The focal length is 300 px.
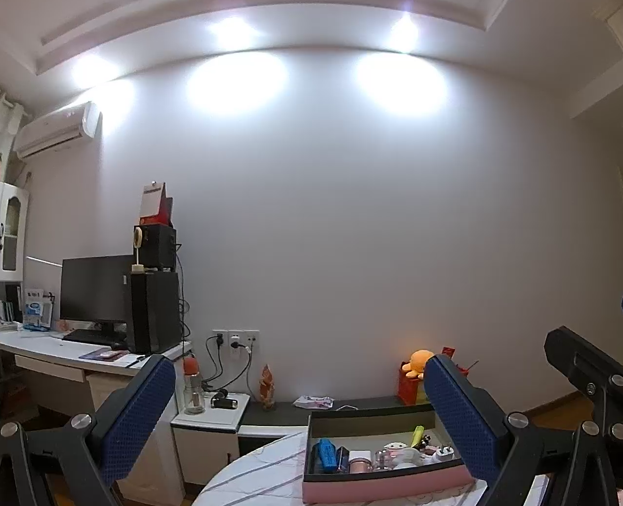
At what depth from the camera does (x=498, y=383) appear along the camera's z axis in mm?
1503

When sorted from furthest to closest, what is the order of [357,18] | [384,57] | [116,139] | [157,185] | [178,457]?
[384,57] → [116,139] → [357,18] → [157,185] → [178,457]

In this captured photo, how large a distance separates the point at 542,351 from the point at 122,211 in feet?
9.368

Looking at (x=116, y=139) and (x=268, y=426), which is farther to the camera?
(x=116, y=139)

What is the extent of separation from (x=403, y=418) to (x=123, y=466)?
62.8cm

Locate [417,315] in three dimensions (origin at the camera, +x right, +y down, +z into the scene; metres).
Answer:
(0.569, 0.329, 1.523)

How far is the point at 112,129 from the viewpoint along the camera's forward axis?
1566 millimetres

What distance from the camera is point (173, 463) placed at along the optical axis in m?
0.967

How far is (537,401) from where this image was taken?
1.498m

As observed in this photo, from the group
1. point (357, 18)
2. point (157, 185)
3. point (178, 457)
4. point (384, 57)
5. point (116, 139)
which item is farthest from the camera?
point (384, 57)

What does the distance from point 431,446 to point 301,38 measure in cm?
211.6

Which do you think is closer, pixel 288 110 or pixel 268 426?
pixel 268 426

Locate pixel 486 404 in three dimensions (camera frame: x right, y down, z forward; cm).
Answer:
(5.5, 4.5, 7.2)

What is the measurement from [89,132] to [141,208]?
93.6 cm

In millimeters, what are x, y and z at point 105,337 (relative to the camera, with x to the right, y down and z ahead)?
(-1062, 425, 1244)

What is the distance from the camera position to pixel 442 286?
60.83 inches

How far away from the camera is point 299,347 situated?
1.477 meters

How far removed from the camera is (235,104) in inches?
63.08

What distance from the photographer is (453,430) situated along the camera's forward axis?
3.16 inches

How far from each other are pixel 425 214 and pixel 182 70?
5.911ft

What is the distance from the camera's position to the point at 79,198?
1.509m

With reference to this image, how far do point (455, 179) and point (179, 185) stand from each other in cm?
159.0

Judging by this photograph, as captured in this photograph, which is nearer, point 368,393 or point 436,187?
point 368,393
